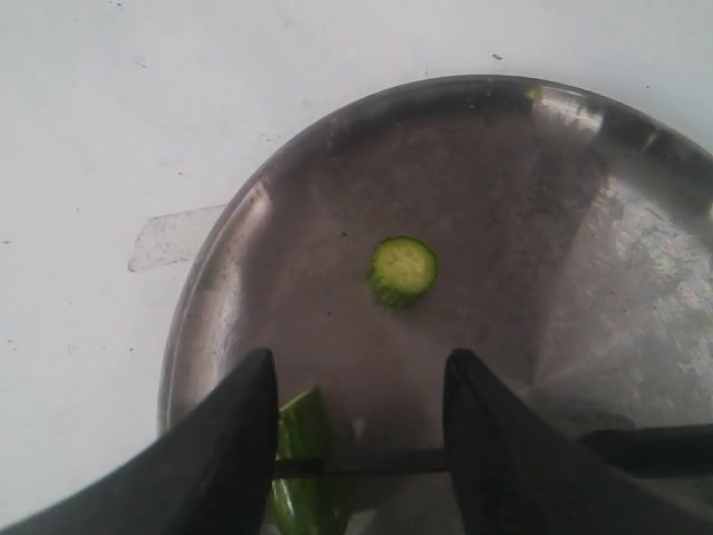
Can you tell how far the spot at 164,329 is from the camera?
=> 19.3 cm.
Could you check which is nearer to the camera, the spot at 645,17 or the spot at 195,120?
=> The spot at 195,120.
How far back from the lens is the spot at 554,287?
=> 22.0 cm.
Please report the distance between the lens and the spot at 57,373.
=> 18.3 cm.
